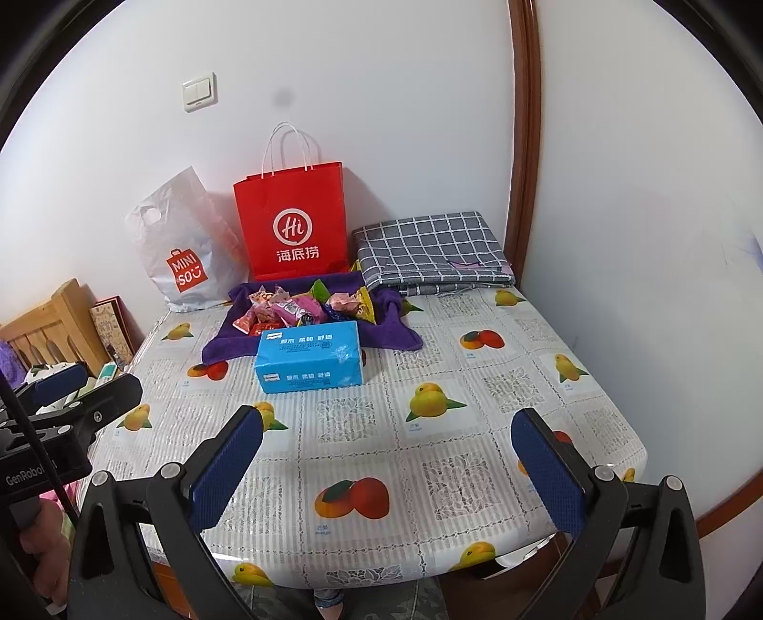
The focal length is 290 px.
1. If the gripper is at the image centre, which way, left or right, must it move in the image to reach the white plastic Miniso bag at (191, 254)?
left
2. If both were moved onto an empty tray, which would take up more of its surface, the light blue pack or the grey checked cloth at (446, 253)?
the grey checked cloth
